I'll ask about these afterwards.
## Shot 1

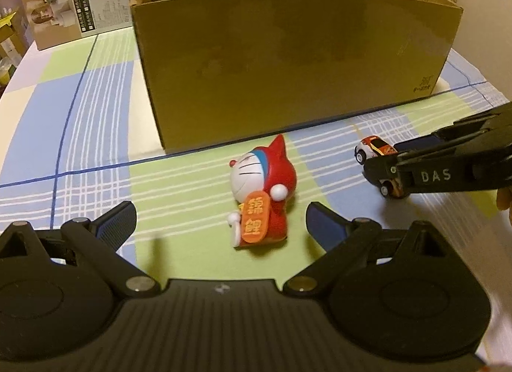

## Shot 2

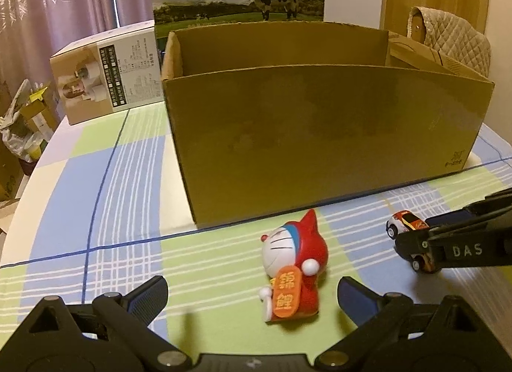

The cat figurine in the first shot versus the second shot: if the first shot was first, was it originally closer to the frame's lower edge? no
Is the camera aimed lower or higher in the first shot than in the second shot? lower
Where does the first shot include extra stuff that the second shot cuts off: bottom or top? bottom
